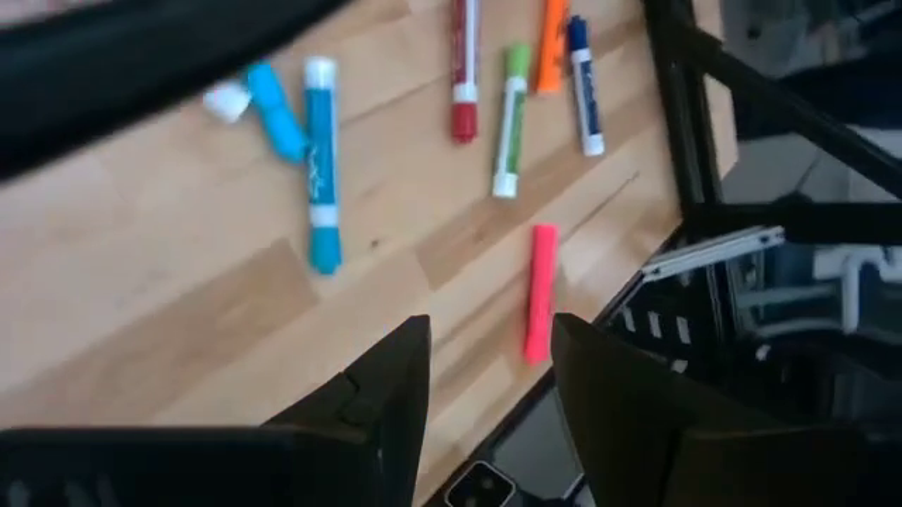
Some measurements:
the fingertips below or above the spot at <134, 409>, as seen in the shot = above
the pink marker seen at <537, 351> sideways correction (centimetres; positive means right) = +6.2
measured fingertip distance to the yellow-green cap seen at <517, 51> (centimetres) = 30.5
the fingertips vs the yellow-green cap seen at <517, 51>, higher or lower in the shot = lower
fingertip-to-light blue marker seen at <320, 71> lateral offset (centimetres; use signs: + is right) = -8.5
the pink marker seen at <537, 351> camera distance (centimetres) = 40.1
